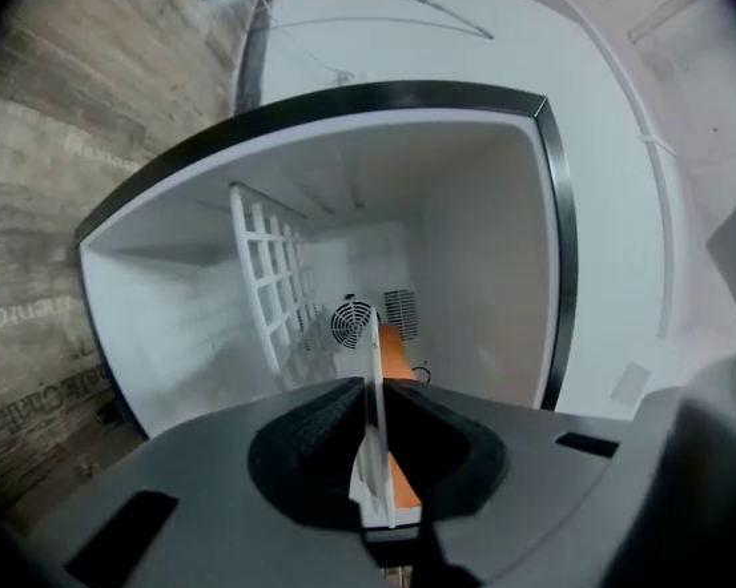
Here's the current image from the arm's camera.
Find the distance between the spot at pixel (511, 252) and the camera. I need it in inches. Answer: It's about 5.5 in away.
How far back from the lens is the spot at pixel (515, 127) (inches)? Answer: About 3.1 in.
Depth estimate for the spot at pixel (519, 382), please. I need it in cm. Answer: Its depth is about 14.6 cm.
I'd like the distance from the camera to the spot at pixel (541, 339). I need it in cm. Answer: Roughly 12.1 cm from the viewpoint.
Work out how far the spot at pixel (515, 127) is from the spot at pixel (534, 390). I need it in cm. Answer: Close to 19.0 cm.
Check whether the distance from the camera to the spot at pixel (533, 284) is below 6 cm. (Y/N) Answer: N
